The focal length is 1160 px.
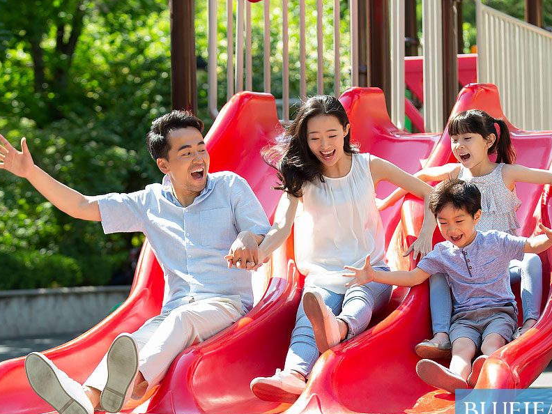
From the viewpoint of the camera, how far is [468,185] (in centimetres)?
482

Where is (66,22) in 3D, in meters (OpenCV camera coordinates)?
(-2.89, -2.54, 16.13)

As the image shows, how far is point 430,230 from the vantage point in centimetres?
493

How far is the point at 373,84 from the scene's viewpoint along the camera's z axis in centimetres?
740

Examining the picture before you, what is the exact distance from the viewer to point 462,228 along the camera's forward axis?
4777mm

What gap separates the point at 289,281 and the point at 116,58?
12033mm

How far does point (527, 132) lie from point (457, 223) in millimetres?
1540

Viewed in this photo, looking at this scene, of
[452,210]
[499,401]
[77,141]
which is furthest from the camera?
[77,141]

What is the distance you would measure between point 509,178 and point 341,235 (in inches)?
33.3

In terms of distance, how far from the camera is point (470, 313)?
4742 millimetres

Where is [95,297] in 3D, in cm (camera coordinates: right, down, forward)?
(-217, 108, 1395)

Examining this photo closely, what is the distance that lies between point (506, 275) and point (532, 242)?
7.1 inches

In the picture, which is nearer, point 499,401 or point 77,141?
point 499,401

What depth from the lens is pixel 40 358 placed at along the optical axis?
4.15 m

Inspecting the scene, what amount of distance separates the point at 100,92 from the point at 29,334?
4929mm

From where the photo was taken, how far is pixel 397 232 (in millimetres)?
5376

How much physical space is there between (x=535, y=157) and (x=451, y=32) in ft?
6.78

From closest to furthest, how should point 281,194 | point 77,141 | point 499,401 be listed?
1. point 499,401
2. point 281,194
3. point 77,141

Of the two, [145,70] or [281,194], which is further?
[145,70]

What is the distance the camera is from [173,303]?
195 inches

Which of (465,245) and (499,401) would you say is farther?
(465,245)

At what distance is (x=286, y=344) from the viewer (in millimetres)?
4982

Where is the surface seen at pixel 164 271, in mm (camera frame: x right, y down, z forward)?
(-493, 284, 5116)
